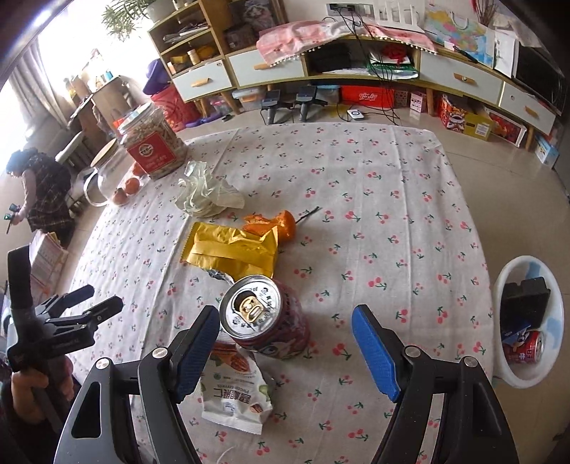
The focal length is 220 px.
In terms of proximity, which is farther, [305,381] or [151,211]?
[151,211]

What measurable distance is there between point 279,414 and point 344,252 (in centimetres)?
17.8

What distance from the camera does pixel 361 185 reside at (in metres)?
0.266

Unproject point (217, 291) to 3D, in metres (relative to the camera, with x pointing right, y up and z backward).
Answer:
(-0.080, -0.046, -0.242)

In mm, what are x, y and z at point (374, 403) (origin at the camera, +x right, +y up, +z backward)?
(79, -136, -151)

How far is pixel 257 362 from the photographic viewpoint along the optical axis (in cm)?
19.4

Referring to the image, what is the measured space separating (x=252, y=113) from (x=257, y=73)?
0.275 m

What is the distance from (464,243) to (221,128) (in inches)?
49.96

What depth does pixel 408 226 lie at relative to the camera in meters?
0.225

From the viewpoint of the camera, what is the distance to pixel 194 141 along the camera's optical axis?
419 millimetres

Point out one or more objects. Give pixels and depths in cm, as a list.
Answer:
- red can (265, 315): 13.4 cm
- long drawer cabinet (356, 67): 74.4 cm
- cherry-print cloth (356, 200): 25.8 cm

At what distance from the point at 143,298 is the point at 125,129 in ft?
1.014

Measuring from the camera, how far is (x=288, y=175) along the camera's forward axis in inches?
11.88

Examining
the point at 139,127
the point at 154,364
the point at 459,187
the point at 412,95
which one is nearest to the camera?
the point at 154,364

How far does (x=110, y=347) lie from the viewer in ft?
0.747

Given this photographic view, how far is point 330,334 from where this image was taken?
0.634 ft

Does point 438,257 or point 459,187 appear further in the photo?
point 459,187

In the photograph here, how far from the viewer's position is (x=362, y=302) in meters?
0.201
